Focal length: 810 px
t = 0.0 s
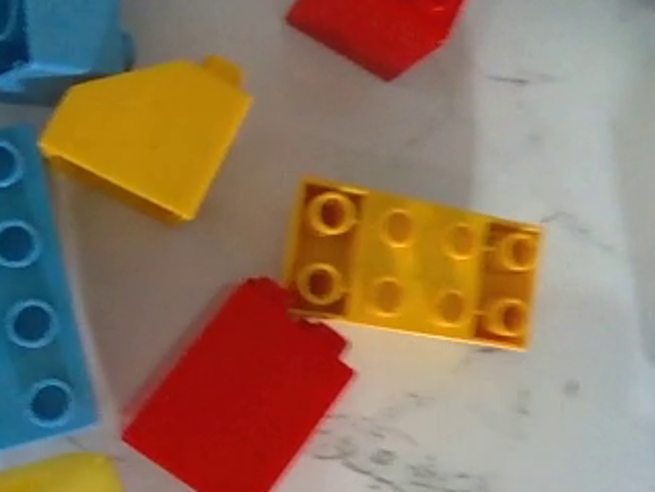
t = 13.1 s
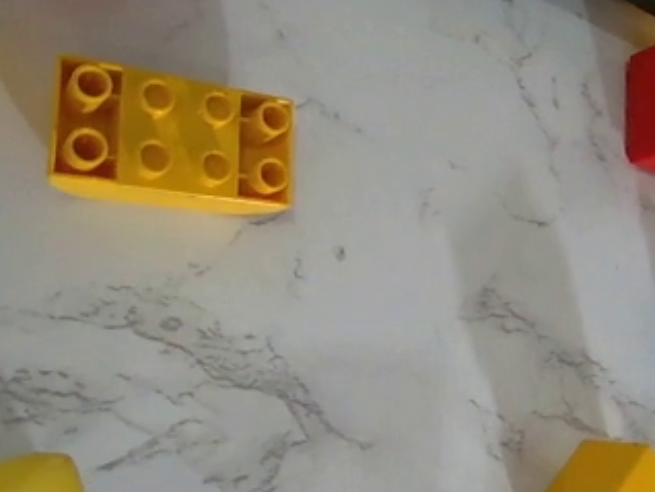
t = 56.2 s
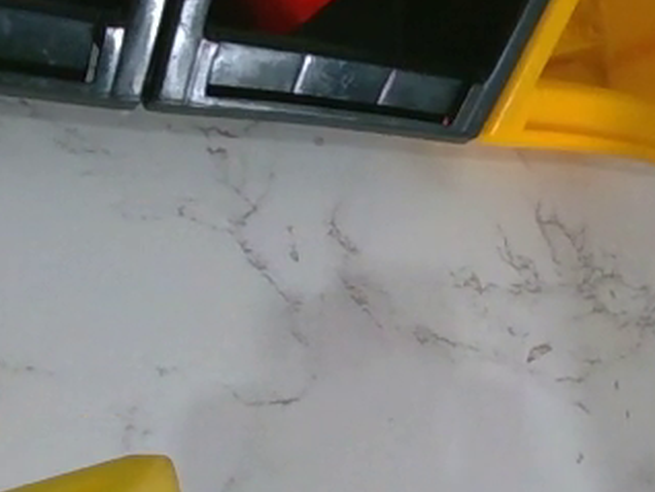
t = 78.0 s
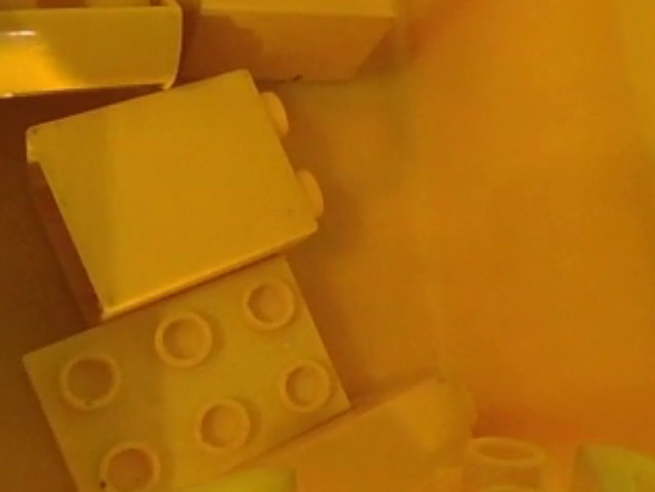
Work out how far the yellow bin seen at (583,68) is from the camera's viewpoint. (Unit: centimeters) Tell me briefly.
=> Looks like 13.0 cm.
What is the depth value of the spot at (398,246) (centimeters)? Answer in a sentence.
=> It's about 18.1 cm away.
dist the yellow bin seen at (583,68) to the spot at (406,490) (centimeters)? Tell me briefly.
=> Best guess: 7.7 cm.
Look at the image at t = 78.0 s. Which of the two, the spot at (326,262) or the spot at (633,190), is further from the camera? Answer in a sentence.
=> The spot at (326,262) lies farther out.
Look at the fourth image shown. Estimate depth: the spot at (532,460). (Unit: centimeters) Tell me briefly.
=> 8.8 cm.
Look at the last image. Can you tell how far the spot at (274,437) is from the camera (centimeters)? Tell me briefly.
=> About 14.3 cm from the camera.
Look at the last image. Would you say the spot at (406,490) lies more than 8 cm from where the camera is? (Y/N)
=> Y
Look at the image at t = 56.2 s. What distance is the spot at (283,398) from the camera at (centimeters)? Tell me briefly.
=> Close to 27.4 cm.
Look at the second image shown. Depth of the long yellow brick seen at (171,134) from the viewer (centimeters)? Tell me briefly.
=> Maybe 21.3 cm.
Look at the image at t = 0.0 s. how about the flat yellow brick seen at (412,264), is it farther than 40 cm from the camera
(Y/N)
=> N
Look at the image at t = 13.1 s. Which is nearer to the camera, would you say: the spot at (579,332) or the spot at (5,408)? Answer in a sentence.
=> The spot at (5,408) is closer.
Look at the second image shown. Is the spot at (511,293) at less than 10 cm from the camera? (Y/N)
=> N
